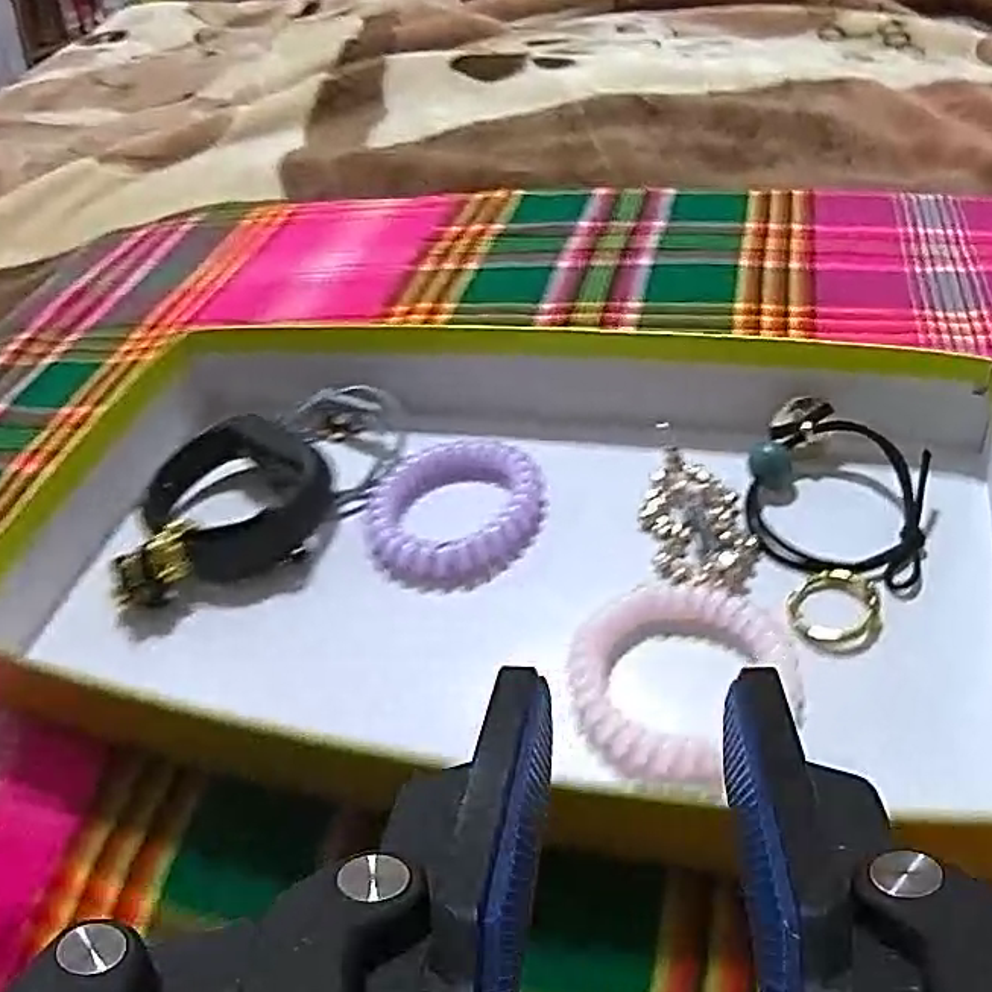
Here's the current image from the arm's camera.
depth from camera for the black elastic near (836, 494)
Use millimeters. 263 mm.
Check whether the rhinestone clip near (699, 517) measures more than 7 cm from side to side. No.
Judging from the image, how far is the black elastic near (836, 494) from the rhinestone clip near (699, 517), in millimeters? 41 mm.
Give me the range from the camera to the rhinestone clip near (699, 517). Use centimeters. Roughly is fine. 25 cm.
